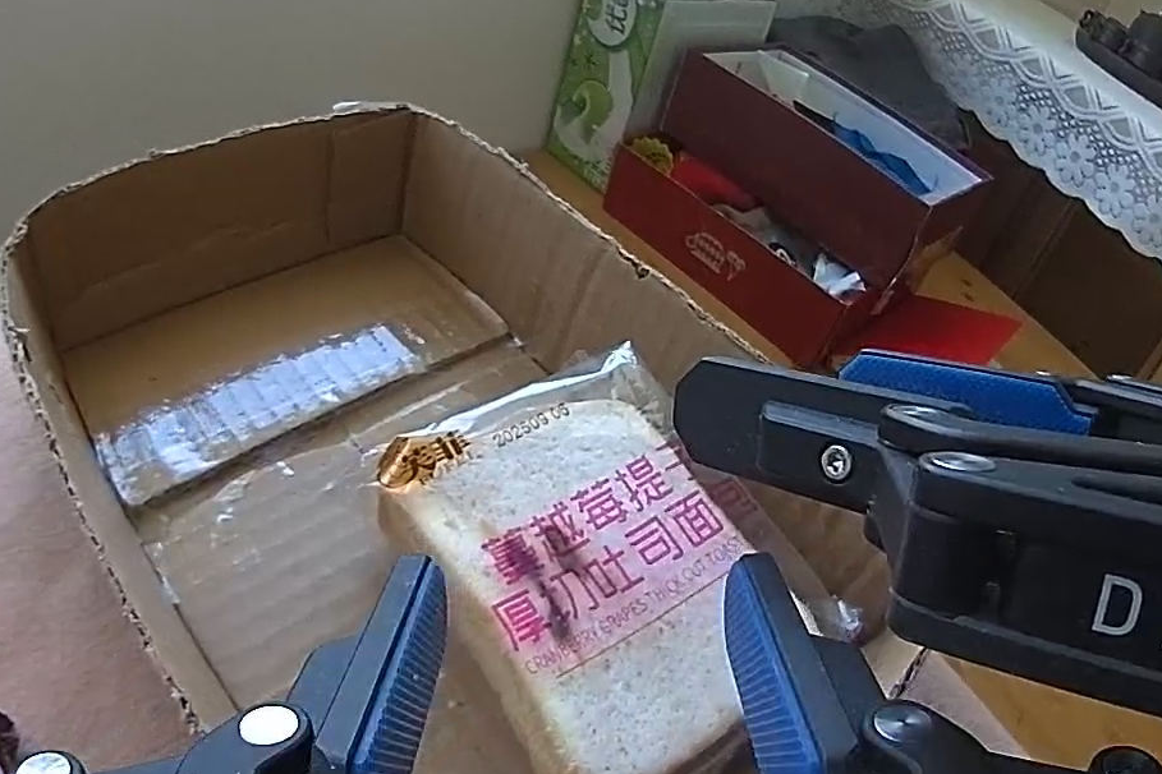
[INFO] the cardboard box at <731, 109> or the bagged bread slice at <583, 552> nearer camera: The bagged bread slice.
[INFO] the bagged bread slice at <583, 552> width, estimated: 7.3 cm.
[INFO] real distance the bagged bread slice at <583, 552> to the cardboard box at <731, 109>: 65.8 cm.
